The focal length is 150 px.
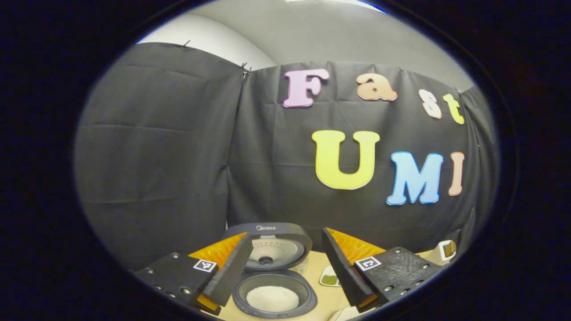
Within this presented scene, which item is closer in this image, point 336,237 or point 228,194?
point 336,237

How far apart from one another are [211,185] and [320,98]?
0.853 m

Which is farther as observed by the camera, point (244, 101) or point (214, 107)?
point (244, 101)

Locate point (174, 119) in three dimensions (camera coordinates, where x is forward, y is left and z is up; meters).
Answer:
(0.543, 0.589, 0.268)

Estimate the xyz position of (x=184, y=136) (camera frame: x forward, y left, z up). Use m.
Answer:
(0.604, 0.545, 0.165)

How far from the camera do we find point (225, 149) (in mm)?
837

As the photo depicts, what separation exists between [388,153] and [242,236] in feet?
2.449

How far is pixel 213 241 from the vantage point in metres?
0.692

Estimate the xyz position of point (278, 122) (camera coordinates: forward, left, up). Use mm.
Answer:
(792, 45, 274)

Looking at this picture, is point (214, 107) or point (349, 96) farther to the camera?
point (214, 107)

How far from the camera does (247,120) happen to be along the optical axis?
2.783 feet

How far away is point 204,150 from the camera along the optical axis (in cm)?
71.7

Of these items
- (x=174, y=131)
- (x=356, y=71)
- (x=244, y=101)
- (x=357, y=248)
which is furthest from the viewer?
(x=244, y=101)

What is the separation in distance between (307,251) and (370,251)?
0.305 metres

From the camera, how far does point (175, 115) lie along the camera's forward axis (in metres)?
0.541

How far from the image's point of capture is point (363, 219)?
617 millimetres

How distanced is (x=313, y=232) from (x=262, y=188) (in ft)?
1.341

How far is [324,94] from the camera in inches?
28.17

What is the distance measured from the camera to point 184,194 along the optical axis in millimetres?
600

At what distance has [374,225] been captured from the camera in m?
0.593

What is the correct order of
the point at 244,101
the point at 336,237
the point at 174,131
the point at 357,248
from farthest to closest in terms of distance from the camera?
the point at 244,101
the point at 174,131
the point at 336,237
the point at 357,248

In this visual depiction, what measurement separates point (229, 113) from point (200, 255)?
0.957 metres

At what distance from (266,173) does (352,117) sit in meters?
0.588
